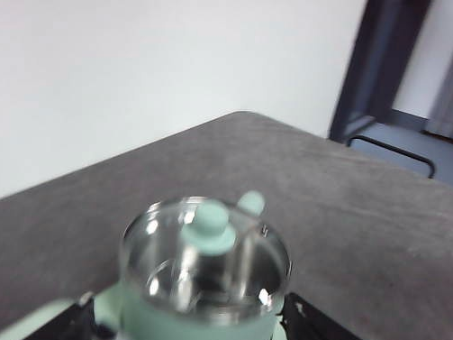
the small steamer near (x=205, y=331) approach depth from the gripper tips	16.0 cm
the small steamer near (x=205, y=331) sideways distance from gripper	Right by 1.1 cm
